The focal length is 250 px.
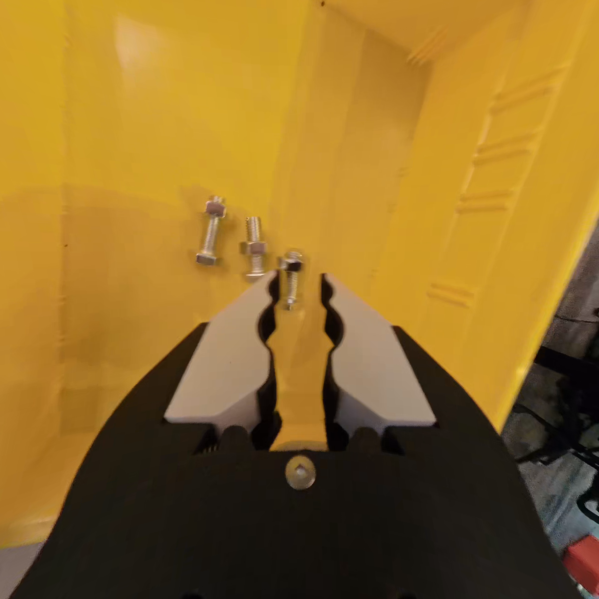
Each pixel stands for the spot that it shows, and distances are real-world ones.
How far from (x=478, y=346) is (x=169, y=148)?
180 millimetres

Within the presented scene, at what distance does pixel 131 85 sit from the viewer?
118mm

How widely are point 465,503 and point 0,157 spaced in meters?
0.169

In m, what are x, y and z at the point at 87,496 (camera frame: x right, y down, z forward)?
(-0.041, 0.038, 0.049)

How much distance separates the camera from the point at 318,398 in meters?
0.201

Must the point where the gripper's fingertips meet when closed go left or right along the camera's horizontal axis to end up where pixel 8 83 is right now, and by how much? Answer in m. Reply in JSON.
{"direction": "left", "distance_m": 0.102}

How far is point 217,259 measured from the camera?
0.463ft

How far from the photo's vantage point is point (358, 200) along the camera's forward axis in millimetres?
167

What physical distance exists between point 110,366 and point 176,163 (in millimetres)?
121

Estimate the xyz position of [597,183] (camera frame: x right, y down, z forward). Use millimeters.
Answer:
(104, -40, 88)

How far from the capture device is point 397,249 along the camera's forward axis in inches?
6.68

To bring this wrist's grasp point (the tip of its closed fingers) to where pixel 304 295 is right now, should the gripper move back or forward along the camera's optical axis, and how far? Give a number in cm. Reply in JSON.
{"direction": "forward", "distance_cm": 2.2}

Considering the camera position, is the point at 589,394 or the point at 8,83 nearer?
the point at 8,83

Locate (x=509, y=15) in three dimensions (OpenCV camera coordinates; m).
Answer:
(0.098, -0.132, 0.117)

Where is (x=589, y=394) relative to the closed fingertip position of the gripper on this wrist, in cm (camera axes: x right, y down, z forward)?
(183.8, 61.9, 144.0)

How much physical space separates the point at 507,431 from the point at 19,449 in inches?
90.64

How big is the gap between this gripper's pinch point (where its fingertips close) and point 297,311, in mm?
32

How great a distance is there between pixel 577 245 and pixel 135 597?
15.0 cm

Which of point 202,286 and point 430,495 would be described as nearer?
point 430,495

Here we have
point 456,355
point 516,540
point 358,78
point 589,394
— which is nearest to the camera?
point 516,540

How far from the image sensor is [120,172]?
12.5 centimetres

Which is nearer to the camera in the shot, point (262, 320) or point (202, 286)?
point (262, 320)

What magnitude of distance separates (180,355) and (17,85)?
0.380 feet

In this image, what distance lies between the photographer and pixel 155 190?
13.2 cm

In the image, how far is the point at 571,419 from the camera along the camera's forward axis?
1.669 meters

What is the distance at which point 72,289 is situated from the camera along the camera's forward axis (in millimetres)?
132

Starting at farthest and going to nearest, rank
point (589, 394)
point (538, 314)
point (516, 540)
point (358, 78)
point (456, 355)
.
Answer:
point (589, 394) → point (358, 78) → point (456, 355) → point (538, 314) → point (516, 540)
